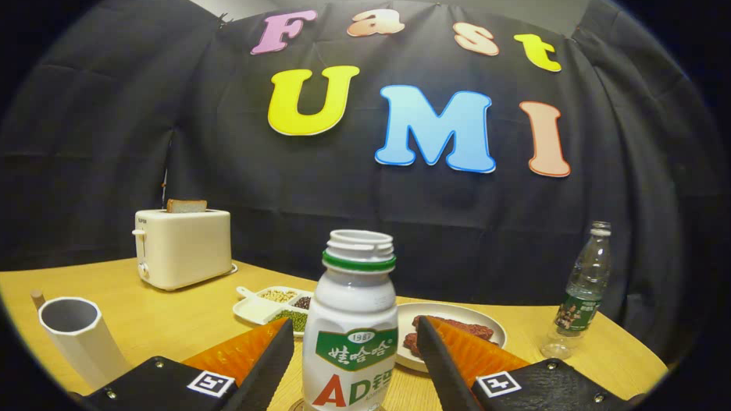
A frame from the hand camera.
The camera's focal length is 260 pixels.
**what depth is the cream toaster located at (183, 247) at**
~39.6 cm

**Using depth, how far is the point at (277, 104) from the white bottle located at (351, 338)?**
~78.9 cm

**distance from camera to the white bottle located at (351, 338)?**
~10.4 cm

